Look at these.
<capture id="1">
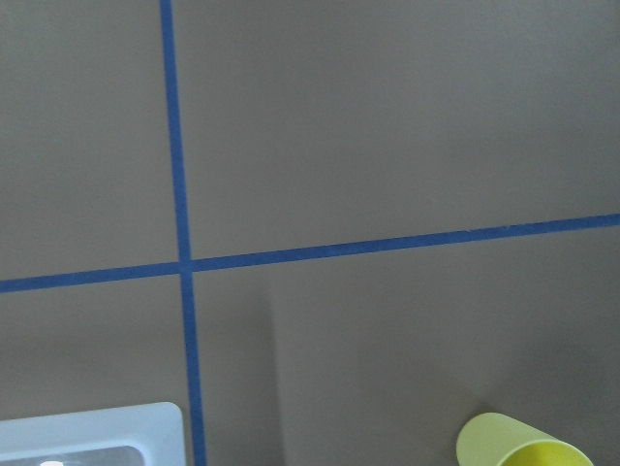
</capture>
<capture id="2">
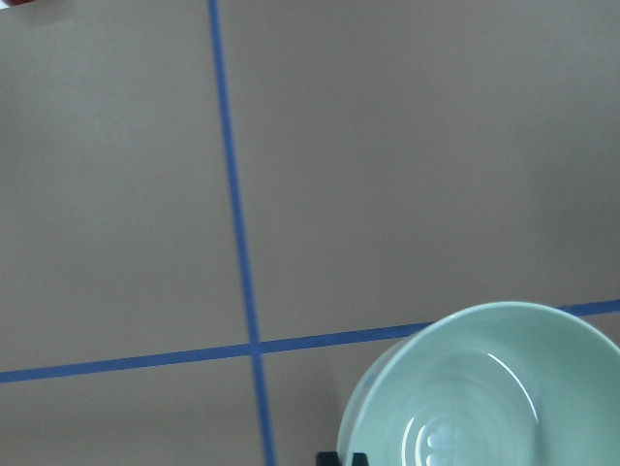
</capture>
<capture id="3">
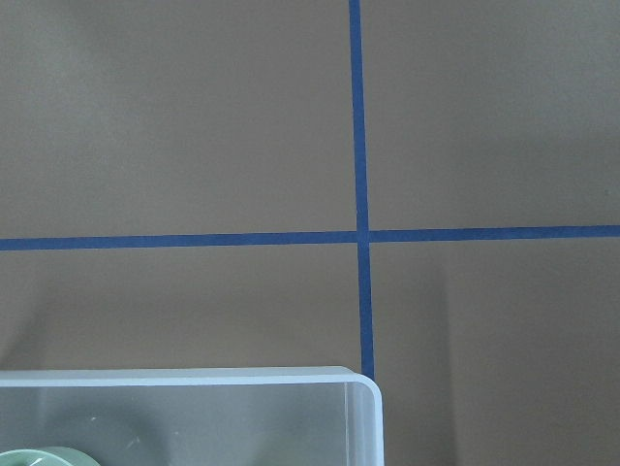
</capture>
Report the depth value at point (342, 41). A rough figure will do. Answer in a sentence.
The depth is 400 mm.
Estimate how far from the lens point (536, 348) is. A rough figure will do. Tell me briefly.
Looks like 359 mm.
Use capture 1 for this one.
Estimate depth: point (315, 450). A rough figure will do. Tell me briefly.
Approximately 359 mm.
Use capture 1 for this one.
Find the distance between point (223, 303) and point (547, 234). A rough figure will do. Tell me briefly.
~274 mm
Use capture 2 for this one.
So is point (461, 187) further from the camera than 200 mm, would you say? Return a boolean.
true
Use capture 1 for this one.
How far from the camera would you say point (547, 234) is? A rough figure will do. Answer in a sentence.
The camera is 376 mm from point (547, 234).
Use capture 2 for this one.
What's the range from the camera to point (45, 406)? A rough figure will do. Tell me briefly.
Roughly 427 mm from the viewpoint.
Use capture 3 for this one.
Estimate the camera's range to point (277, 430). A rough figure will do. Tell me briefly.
Estimated at 355 mm.
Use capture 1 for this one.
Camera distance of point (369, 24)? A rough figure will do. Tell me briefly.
About 381 mm from the camera.
